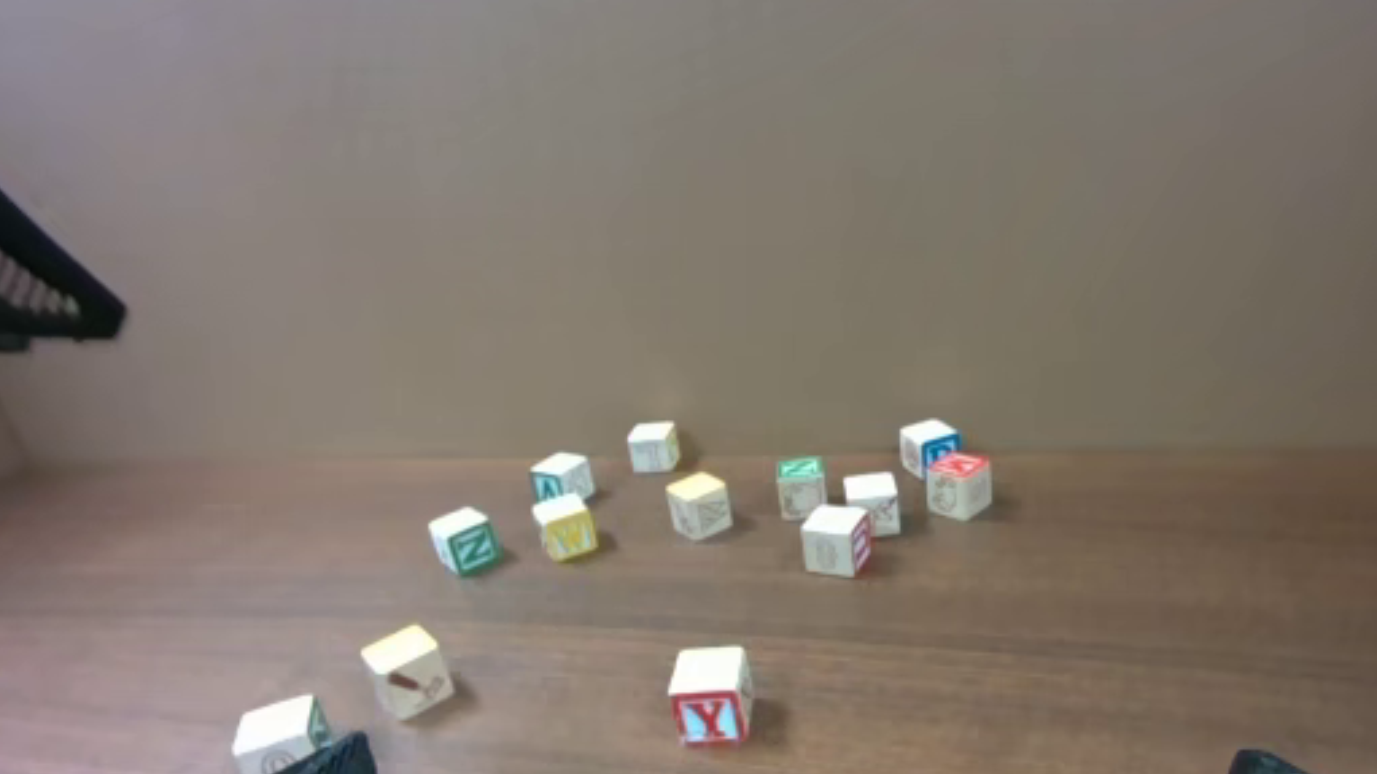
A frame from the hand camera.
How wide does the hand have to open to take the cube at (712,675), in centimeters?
I'd say 3.5 cm.

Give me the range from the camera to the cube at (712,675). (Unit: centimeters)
The camera is 38.1 cm from the cube at (712,675).

